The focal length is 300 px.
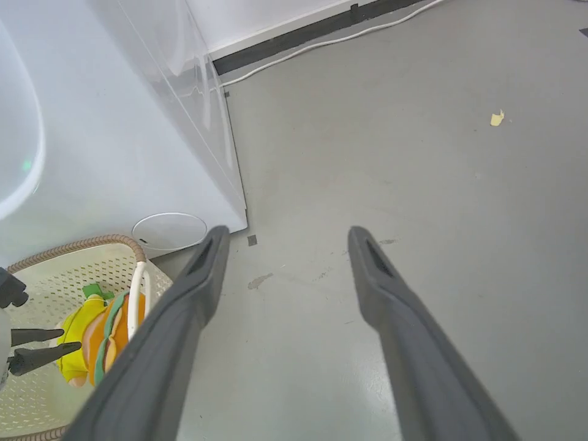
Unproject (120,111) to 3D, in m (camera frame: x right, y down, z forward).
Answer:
(-0.171, -0.108, 0.285)

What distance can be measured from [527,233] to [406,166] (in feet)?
0.700

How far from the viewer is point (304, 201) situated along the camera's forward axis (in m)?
0.568

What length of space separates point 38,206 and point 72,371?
0.243m

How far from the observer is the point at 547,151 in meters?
0.522

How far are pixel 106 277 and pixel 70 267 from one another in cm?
5.8

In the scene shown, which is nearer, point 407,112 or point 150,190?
point 150,190

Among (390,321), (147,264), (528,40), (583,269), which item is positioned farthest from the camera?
(528,40)

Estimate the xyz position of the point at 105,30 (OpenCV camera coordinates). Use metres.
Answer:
(-0.151, -0.153, 0.228)

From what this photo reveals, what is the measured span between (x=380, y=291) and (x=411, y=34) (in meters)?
0.851

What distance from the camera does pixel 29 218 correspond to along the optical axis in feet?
1.216

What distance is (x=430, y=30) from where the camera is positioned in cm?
73.4

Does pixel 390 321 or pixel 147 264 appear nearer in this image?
pixel 390 321

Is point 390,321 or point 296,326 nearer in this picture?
point 390,321

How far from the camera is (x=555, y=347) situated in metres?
0.387

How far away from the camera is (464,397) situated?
6.0 centimetres

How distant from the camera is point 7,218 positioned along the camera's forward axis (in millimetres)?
360

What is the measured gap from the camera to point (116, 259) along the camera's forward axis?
17.78 inches

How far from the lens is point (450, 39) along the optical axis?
0.704 m

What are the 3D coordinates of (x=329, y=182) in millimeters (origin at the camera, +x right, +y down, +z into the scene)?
(66, -74, 579)

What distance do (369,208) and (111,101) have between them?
1.354 ft

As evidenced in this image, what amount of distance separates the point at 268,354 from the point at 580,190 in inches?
21.61

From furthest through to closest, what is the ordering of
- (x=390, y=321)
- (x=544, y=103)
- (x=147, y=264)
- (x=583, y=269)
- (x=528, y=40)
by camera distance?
(x=528, y=40) > (x=544, y=103) > (x=583, y=269) > (x=147, y=264) > (x=390, y=321)
